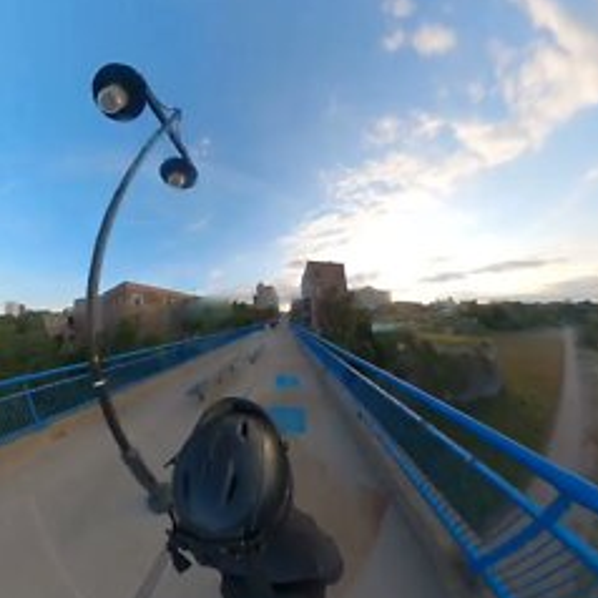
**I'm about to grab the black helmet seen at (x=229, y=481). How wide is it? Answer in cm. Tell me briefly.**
Something like 20.0 centimeters.

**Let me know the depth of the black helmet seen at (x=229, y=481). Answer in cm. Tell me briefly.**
About 91.9 centimeters.

